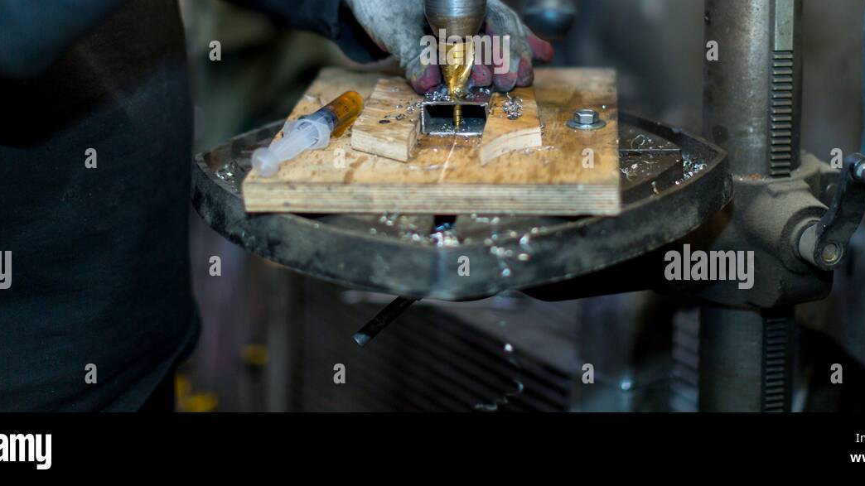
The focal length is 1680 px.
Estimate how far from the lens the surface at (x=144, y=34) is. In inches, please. 57.1 in.
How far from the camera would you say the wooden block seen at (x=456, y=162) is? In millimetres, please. 1235 mm.
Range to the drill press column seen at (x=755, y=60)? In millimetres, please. 1327 mm.
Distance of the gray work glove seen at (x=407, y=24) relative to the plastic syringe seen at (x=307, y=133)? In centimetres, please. 20.2 cm.
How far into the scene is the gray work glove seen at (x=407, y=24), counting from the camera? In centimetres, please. 144.7 cm.
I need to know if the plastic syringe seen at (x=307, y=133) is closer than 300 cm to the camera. Yep.
